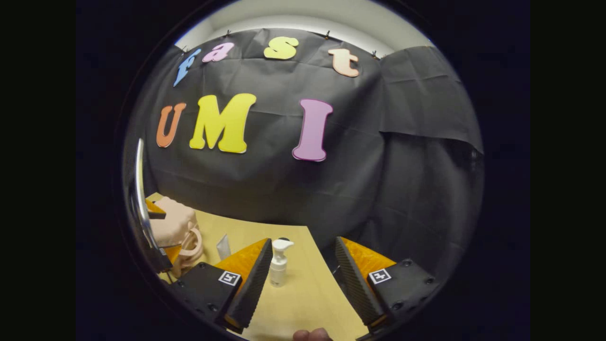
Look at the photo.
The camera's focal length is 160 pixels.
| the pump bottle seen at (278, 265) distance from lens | 34.7 centimetres. |
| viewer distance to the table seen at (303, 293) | 36.2 centimetres. |
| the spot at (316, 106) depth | 64.9 centimetres. |
